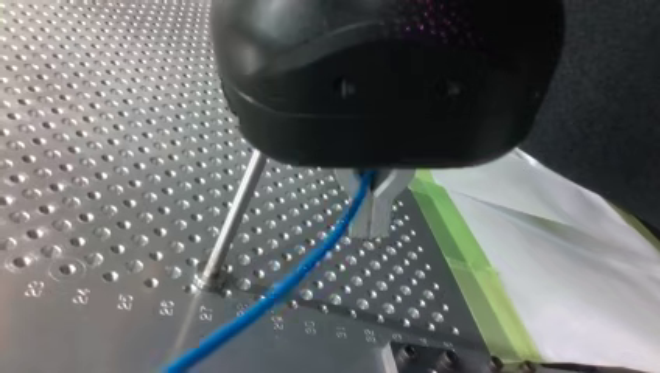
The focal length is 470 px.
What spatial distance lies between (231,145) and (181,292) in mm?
167

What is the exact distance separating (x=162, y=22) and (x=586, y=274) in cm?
53.0

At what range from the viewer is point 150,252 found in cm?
26.8

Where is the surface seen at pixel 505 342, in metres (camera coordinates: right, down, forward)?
(0.122, 0.102, 0.341)

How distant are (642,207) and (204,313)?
0.710 m

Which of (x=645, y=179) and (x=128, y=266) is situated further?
(x=645, y=179)

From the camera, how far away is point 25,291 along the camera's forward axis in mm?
219

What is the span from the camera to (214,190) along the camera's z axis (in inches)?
13.23

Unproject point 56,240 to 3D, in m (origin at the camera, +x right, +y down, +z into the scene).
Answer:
(-0.145, 0.020, 0.248)

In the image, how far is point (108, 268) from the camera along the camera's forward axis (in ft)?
0.813

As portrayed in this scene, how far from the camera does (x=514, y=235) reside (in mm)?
490

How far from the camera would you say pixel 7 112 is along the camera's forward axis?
1.007 feet

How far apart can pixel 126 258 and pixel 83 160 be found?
3.48 inches

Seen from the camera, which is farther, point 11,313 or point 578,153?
point 578,153

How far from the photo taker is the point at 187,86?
0.439 metres

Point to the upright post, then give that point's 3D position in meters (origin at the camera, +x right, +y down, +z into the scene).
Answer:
(235, 223), at (-0.052, 0.011, 0.245)

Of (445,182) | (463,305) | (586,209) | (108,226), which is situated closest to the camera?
(108,226)

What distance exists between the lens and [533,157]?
82.4 cm
